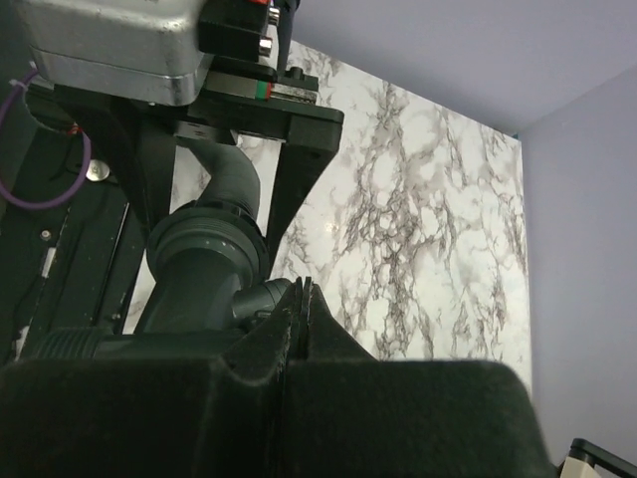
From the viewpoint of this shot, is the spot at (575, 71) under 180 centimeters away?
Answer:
yes
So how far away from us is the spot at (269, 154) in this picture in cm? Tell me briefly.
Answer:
Approximately 62.0 centimeters.
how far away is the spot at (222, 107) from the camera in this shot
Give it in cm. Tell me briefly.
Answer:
Somewhere near 16.0 centimeters.
